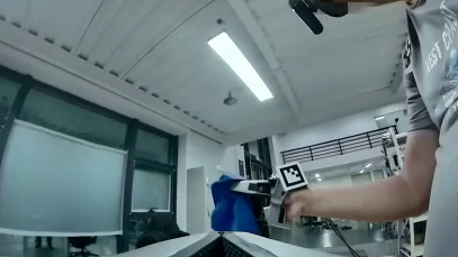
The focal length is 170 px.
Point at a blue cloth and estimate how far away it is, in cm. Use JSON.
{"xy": [232, 214], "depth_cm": 41.6}
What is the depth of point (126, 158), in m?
2.50
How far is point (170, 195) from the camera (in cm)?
300.4
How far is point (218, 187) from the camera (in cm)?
43.2
